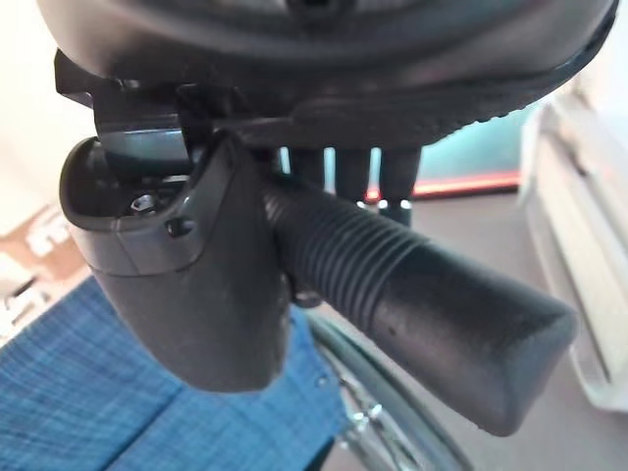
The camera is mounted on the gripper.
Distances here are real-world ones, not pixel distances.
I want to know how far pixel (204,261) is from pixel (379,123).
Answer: The distance is about 48 mm.
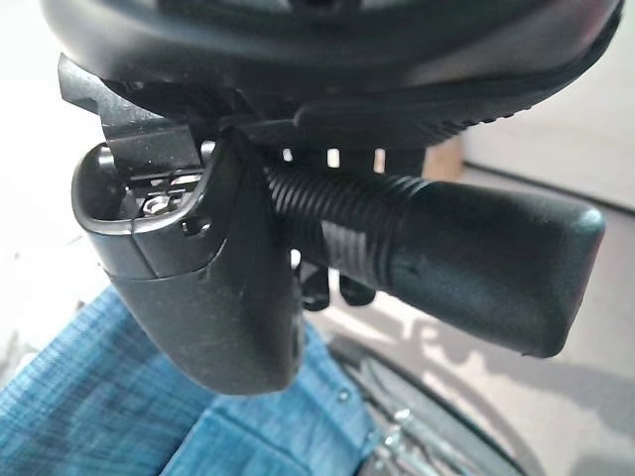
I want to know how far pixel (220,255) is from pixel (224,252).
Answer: The distance is about 1 mm.
